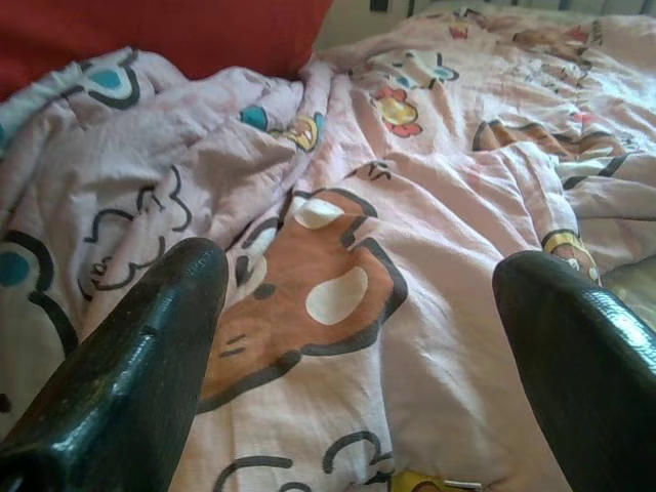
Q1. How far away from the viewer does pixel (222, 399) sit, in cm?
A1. 23.1 cm.

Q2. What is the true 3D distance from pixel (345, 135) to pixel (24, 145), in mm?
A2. 326 mm.

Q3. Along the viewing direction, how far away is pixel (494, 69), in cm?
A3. 80.3 cm.

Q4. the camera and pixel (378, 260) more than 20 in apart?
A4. No.

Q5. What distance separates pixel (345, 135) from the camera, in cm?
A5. 51.2 cm.

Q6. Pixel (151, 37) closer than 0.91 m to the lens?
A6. Yes.

